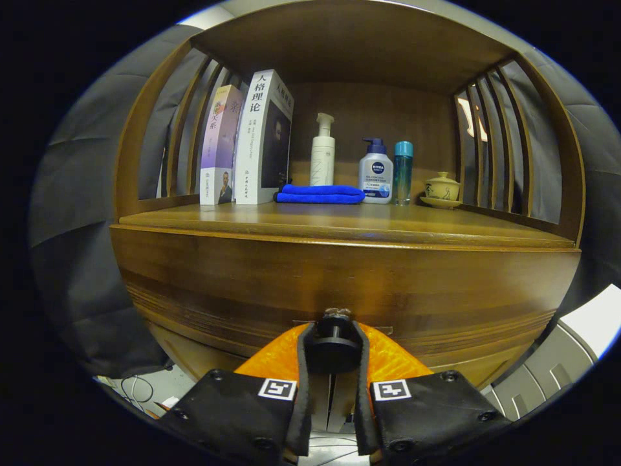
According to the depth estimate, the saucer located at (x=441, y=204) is 0.345 metres from the camera.
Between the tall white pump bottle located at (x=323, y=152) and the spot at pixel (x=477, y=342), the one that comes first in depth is the spot at pixel (x=477, y=342).
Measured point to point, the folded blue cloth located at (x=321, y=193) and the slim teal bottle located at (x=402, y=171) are 0.167 metres apart.
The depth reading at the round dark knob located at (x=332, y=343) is 0.101 metres.
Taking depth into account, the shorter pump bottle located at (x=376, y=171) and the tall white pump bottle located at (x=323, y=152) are 0.103 metres apart.
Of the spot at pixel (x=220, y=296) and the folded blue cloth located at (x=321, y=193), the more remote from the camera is the folded blue cloth located at (x=321, y=193).
